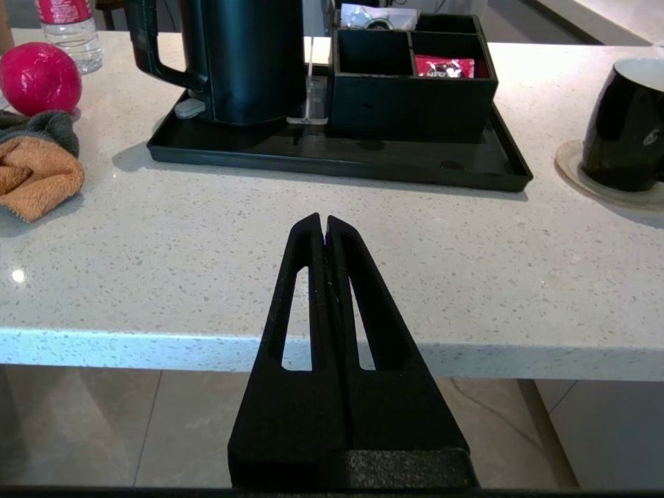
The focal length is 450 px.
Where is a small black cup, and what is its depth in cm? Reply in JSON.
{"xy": [660, 108], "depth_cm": 35.5}
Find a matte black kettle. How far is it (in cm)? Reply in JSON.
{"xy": [243, 78], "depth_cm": 44.7}
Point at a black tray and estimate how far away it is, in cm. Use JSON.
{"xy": [479, 163], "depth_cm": 44.5}
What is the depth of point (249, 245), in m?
0.354
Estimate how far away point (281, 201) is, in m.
0.399
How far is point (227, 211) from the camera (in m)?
0.386
